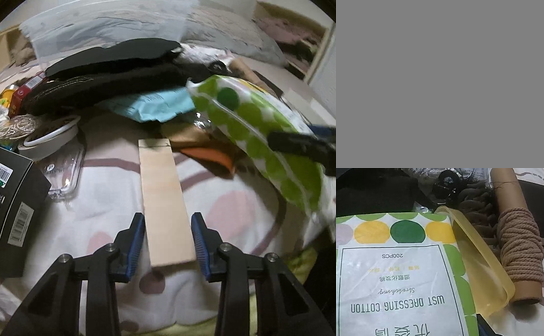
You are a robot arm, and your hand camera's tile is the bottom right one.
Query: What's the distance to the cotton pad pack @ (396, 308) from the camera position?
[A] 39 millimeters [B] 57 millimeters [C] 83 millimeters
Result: C
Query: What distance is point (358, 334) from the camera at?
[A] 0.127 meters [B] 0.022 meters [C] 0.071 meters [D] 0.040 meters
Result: C
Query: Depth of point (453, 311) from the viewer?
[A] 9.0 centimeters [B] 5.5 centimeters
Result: A
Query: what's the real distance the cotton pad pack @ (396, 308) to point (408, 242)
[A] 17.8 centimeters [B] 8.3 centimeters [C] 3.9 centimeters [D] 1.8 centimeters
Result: C
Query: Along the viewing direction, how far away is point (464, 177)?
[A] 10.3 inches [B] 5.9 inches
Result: A
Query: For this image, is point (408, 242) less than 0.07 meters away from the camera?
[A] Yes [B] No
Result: B
